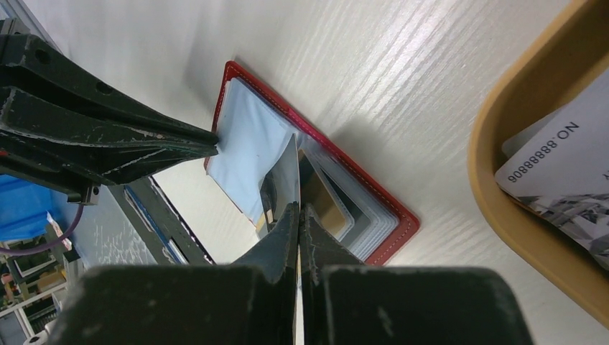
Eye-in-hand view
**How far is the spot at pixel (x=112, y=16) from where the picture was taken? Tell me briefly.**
Its depth is about 302 millimetres.

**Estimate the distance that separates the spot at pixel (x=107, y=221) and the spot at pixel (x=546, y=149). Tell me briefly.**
My estimate is 570 millimetres.

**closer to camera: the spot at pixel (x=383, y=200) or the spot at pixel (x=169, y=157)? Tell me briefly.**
It looks like the spot at pixel (x=383, y=200) is nearer.

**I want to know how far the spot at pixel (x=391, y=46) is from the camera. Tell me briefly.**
About 144 millimetres.

